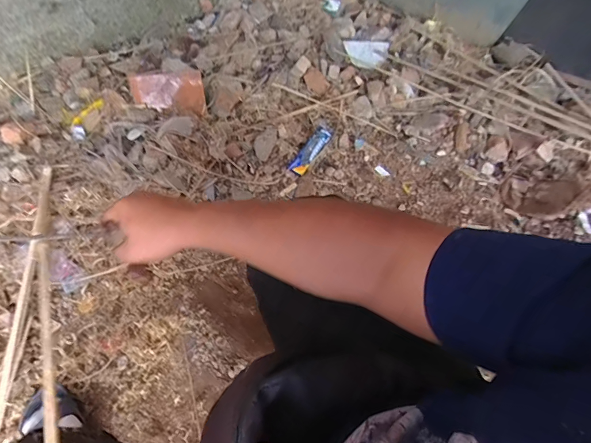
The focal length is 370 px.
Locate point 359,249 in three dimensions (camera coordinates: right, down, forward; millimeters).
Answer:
(60, 27, 358)

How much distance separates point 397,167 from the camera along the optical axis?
1.08 m

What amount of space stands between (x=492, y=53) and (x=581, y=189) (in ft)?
1.80

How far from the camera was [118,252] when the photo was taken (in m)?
0.42

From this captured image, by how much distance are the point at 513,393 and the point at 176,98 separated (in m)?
1.04

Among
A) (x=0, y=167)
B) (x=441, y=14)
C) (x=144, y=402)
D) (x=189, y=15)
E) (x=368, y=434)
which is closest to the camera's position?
(x=368, y=434)

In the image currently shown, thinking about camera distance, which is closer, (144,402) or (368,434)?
(368,434)

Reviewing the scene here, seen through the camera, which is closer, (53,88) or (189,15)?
(53,88)

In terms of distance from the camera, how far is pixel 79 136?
99.3 cm

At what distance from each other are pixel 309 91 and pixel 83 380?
38.67 inches

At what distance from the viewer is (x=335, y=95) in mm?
1170

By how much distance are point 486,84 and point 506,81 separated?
0.07 m

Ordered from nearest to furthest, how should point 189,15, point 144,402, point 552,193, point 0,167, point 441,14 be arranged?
point 144,402 → point 0,167 → point 552,193 → point 189,15 → point 441,14

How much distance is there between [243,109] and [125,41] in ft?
1.80

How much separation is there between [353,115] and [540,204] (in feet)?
1.82

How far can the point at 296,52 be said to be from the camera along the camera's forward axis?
4.294 feet

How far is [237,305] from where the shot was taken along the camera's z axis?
835 mm

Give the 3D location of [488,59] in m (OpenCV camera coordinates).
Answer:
(0.635, -0.537, 1.279)

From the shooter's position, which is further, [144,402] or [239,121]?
[239,121]

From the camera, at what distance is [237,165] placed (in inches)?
40.35

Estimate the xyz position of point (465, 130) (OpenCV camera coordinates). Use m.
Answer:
(0.495, -0.267, 1.130)

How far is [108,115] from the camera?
3.349ft

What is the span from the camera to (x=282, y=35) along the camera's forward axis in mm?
1308
